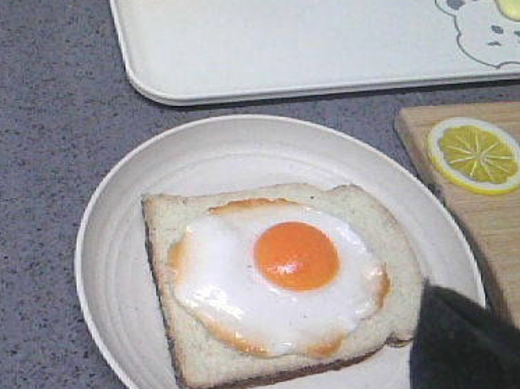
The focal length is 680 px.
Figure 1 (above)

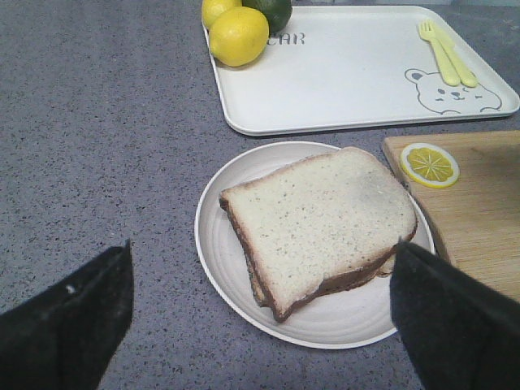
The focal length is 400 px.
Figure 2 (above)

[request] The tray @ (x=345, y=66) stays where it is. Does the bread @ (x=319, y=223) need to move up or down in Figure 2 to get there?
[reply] up
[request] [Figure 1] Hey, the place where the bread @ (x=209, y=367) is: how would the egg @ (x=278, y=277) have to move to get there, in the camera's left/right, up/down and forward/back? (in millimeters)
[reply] 33 mm left; 36 mm down; 24 mm back
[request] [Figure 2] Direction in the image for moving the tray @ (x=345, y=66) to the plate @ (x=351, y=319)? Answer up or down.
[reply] down
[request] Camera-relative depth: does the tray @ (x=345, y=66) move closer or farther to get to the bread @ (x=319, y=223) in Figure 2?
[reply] closer
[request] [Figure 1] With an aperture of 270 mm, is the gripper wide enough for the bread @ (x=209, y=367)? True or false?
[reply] true
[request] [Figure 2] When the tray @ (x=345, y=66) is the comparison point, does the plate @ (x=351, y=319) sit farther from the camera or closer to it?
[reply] closer
